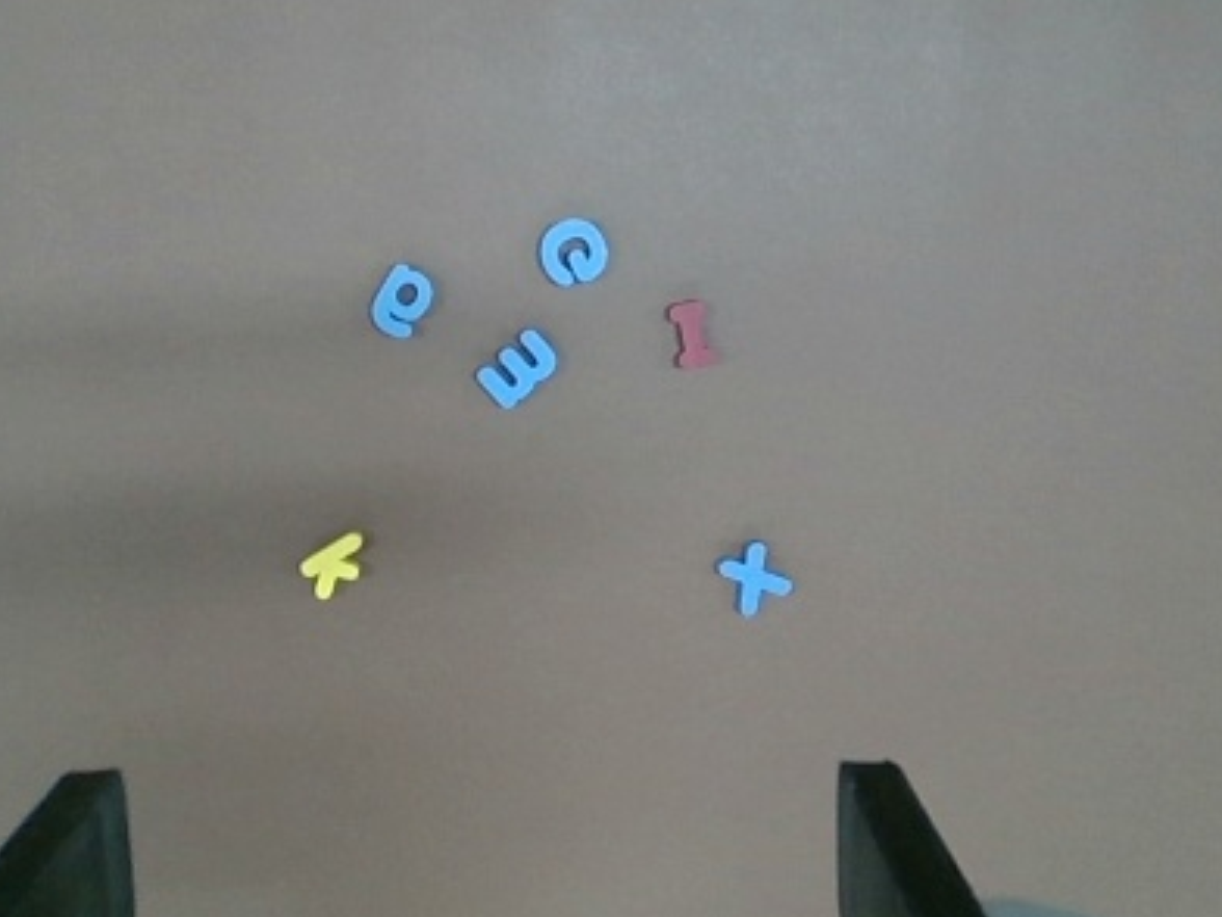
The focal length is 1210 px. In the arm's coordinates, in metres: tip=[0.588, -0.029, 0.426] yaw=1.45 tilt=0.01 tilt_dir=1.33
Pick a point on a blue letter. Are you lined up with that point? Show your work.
Blue letter: pixel (512, 378)
Going straight down, the gripper lands at: (524, 366)
Error right in the image ≈ -0.005 m
Error up in the image ≈ -0.007 m
Image right, in the arm's axes = (cos(yaw), sin(yaw)) = (cos(1.45), sin(1.45)) = (0.121, 0.993)
Image up, in the arm's axes = (-sin(yaw), cos(yaw)) = (-0.993, 0.121)
Move = error right × image right + error up × image up = -0.005 × (0.121, 0.993) + (-0.007) × (-0.993, 0.121) = (0.006, -0.006) m
Goal = tip + move = (0.588, -0.029) + (0.006, -0.006) = (0.594, -0.035) m
Length of the move = √(0.006² + (-0.006)²) = 0.008 m
Lined up (within 0.02 m)? 0.008 < 0.02, so yes
